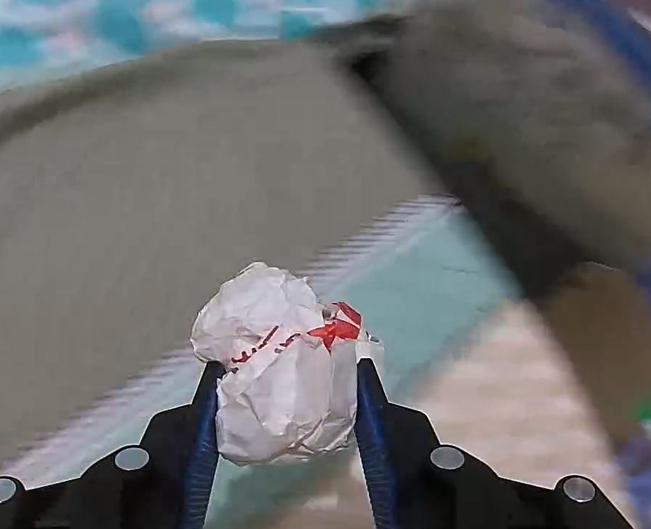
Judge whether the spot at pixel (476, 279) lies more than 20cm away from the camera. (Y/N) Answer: Y
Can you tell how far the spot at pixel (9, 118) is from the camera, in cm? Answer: 23.5cm from the camera.
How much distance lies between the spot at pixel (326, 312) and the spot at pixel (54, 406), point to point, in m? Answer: It comes to 0.160m.
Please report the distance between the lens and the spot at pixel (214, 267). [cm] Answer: It's 25.1cm away.
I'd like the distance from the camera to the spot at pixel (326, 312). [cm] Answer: That's 12.1cm.
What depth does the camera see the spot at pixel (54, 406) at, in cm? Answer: Approximately 18.5cm.
